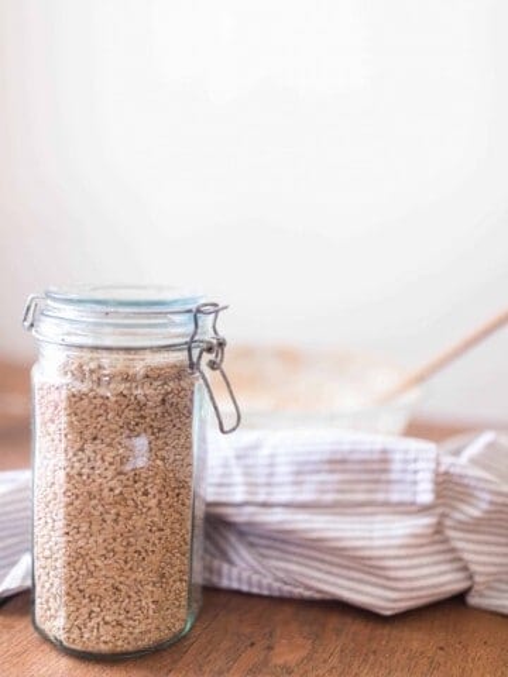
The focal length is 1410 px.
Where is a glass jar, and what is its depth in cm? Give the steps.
Pixel: (120, 463)
Edge pixels: (112, 655), (126, 288)
Size in the image = √((126 - 112)² + (655 - 288)²) = 367 px
Actual size ≈ 20.0 cm
Depth = focal length · actual size / size in the image = 1410 · 20.0 / 367 = 76.8 cm
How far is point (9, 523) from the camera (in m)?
0.846
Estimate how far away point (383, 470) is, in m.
0.851
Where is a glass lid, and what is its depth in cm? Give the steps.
Pixel: (124, 298)
Edge pixels: (45, 295), (202, 299)
Size in the image = √((202 - 45)² + (299 - 295)²) = 157 px
Actual size ≈ 8.8 cm
Depth = focal length · actual size / size in the image = 1410 · 8.8 / 157 = 79.0 cm
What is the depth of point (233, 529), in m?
0.872
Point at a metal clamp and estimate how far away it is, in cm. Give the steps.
Pixel: (212, 361)
Edge pixels: (201, 303), (227, 433)
Size in the image = √((227 - 201)² + (433 - 303)²) = 133 px
Actual size ≈ 7.5 cm
Depth = focal length · actual size / size in the image = 1410 · 7.5 / 133 = 79.5 cm
